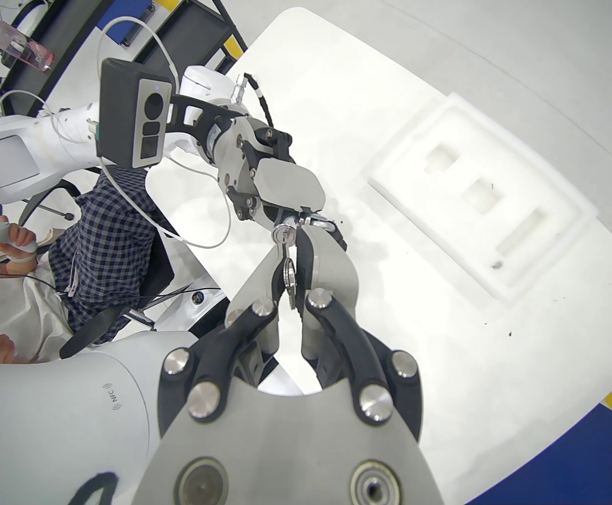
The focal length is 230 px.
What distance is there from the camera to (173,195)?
0.56 metres

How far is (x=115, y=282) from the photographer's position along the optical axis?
2.015 ft

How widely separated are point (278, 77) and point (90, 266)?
65.5 cm

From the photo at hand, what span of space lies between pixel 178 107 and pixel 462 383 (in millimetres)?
579

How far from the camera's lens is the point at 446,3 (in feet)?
3.24

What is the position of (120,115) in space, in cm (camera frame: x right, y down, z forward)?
(-12.5, -8.9, 15.3)

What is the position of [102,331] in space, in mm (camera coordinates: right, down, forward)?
(-532, 244, 591)

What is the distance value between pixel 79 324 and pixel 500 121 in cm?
169.4

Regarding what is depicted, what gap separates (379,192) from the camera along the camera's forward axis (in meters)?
0.44

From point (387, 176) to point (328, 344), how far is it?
1.277ft

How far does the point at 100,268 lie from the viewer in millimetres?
565

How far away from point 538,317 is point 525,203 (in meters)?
0.20

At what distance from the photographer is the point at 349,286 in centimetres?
9.8

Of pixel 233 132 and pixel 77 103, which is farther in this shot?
pixel 77 103

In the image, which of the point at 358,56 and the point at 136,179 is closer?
the point at 358,56

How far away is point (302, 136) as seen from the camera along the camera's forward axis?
49.4 cm

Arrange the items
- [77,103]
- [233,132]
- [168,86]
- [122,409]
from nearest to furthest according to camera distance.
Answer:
1. [168,86]
2. [233,132]
3. [122,409]
4. [77,103]

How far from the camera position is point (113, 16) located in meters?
1.27

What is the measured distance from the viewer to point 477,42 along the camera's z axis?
93.9 cm

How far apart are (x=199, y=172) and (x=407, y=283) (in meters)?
0.52

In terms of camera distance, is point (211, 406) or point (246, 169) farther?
point (246, 169)

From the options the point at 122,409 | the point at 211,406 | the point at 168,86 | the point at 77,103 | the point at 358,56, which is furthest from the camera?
the point at 77,103

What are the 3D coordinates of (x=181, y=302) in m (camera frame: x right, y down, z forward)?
(-0.438, 0.227, 0.841)
